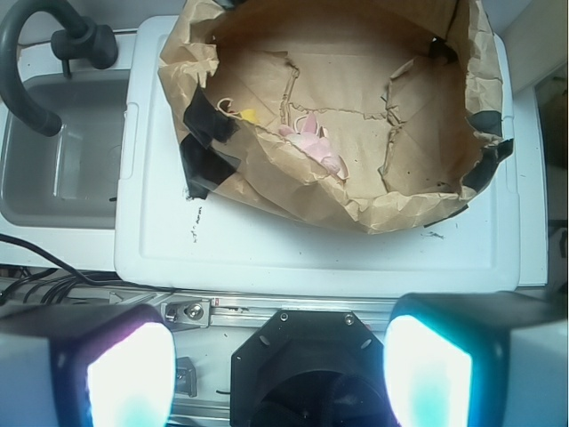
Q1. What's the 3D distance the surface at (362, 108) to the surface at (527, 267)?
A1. Estimated: 23.9 cm.

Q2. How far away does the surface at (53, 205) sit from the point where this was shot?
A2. Somewhere near 31.0 cm.

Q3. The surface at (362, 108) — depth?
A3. Its depth is about 29.7 cm.

